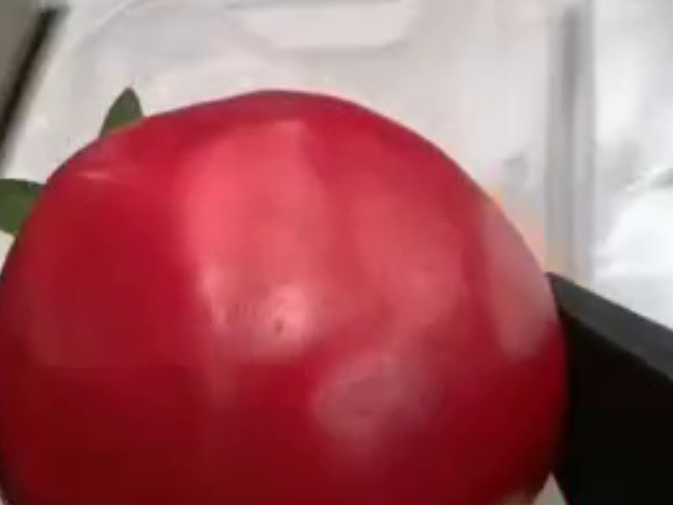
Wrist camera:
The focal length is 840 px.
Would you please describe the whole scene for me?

A shiny, red, fruit-like object fills much of the view, with green leaf-like tips showing behind it on the left. A black piece, probably part of the gripper, is at the right edge. The background is pale and blurry, with some whitish and see-through-looking surfaces.

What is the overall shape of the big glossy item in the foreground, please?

Rounded, almost like a ball.

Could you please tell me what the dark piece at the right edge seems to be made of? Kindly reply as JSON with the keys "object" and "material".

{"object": "dark piece at the right edge", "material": "possibly plastic or rubber"}

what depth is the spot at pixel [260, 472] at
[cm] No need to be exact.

7 centimetres

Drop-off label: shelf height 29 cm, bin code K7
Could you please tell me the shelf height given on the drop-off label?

The shelf height on the label is 29 cm.

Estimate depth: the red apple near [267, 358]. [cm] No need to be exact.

7 centimetres

